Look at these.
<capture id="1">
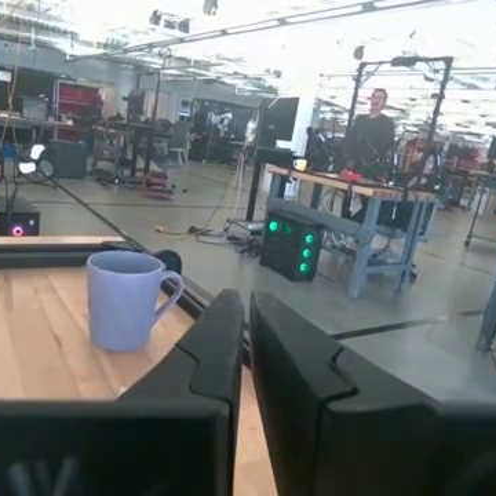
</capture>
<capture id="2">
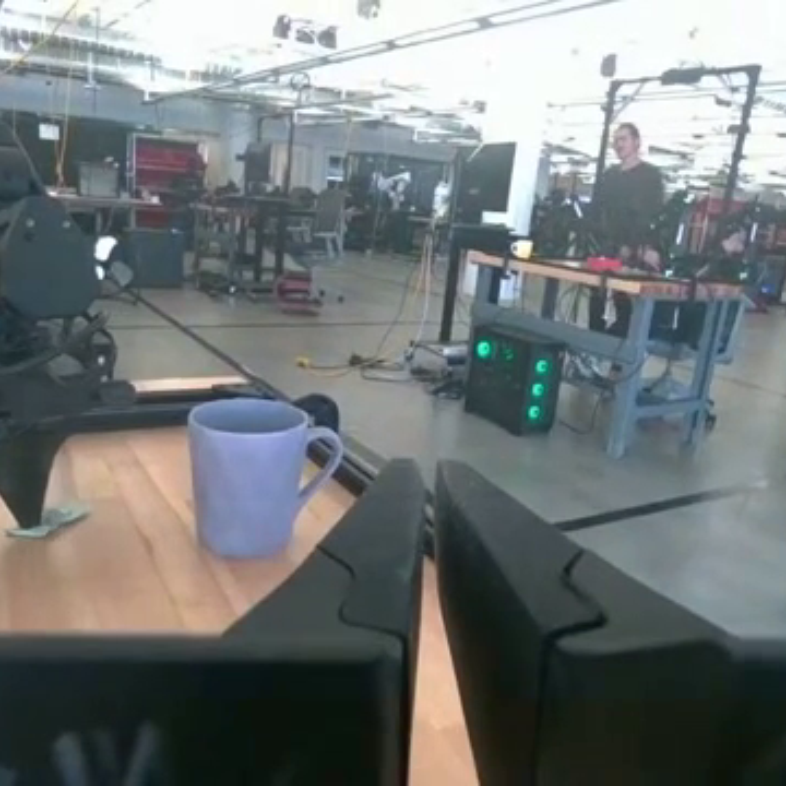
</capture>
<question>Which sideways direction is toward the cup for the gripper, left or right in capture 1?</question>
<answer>left</answer>
